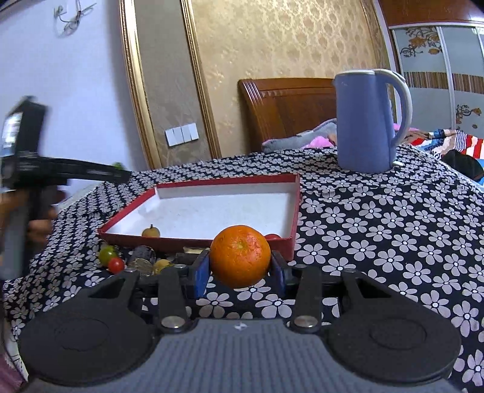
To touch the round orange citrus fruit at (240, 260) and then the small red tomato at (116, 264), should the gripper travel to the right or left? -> left
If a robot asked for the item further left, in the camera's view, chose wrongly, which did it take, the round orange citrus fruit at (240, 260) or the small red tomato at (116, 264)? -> the round orange citrus fruit
